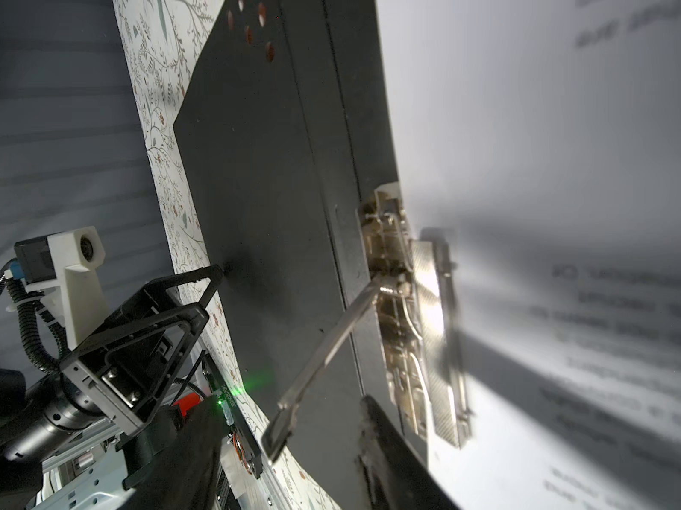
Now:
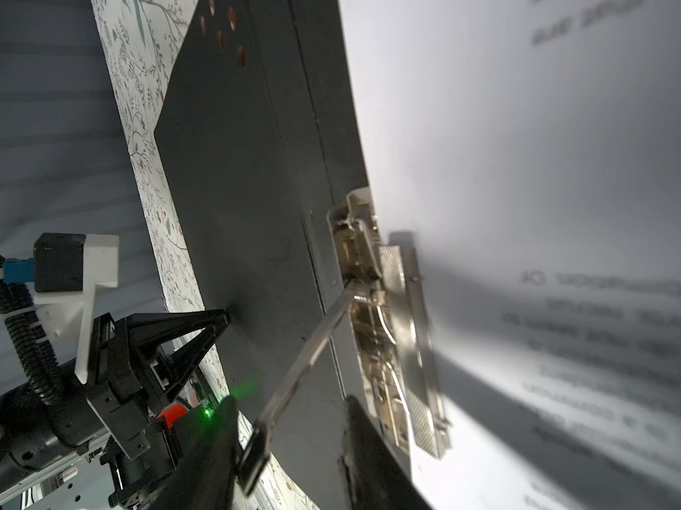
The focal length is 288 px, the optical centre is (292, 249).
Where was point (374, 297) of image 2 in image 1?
[400, 289]
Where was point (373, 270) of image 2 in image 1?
[399, 263]
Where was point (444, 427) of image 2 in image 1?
[467, 418]
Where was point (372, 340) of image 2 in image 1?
[395, 331]
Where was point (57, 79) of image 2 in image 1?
[78, 74]
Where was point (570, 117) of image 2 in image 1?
[609, 117]
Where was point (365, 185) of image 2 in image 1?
[395, 180]
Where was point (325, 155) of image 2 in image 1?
[353, 151]
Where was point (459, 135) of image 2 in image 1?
[493, 133]
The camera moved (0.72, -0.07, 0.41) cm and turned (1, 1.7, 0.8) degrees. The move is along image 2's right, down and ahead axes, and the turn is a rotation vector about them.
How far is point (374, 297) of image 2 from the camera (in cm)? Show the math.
Same point in image 1: (400, 289)
Lens distortion: small
Corrected for the turn = (400, 289) rotated by (-1, -1.7, -0.8) degrees = (391, 292)
Disparity in x = 391 - 374 = 17 px
Pixels from centre = 391 - 292 = 99 px
Depth = (focal length * move right - pixels from centre * move ahead) / disparity = (288 * 0.72 - 99 * 0.41) / 17 = (207.36 - 40.59) / 17 = 166.77 / 17 = 9.8 cm
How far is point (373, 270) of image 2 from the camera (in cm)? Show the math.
Same point in image 1: (399, 263)
Lens distortion: small
Corrected for the turn = (399, 263) rotated by (-1, -1.7, -0.8) degrees = (390, 266)
Disparity in x = 390 - 373 = 17 px
Pixels from centre = 390 - 292 = 98 px
Depth = (focal length * move right - pixels from centre * move ahead) / disparity = (288 * 0.72 - 98 * 0.41) / 17 = (207.36 - 40.18) / 17 = 167.18 / 17 = 9.8 cm
